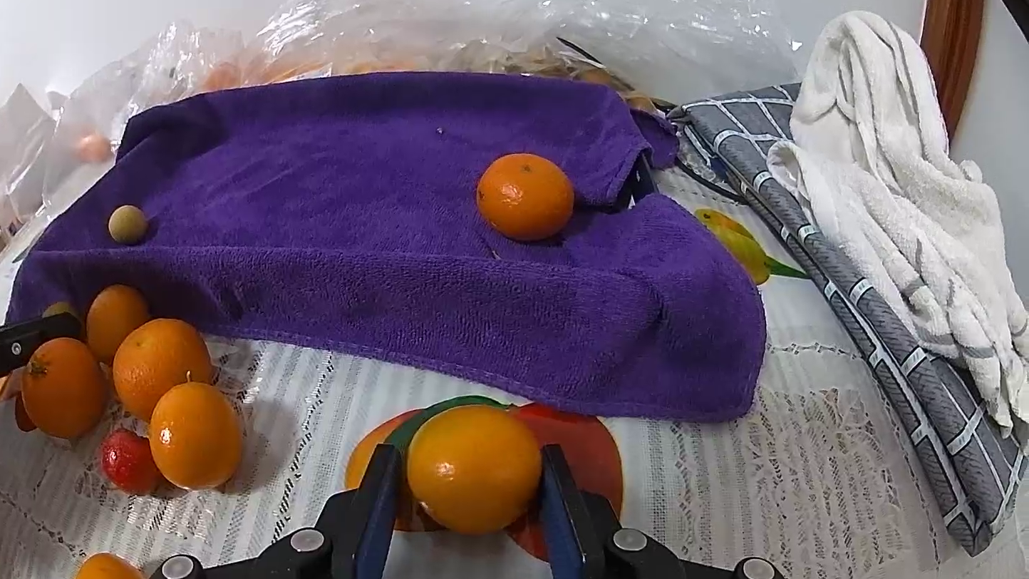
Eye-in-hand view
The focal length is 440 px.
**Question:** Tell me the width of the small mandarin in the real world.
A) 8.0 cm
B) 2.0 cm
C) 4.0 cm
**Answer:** C

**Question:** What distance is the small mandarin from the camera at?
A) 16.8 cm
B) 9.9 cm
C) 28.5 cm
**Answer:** A

